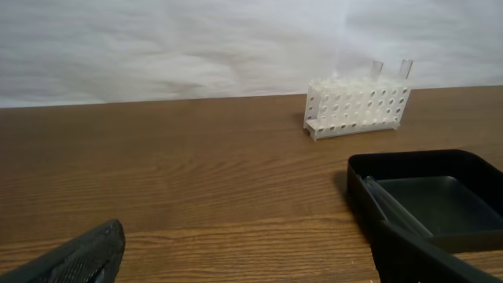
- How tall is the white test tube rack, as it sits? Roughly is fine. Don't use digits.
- four inches
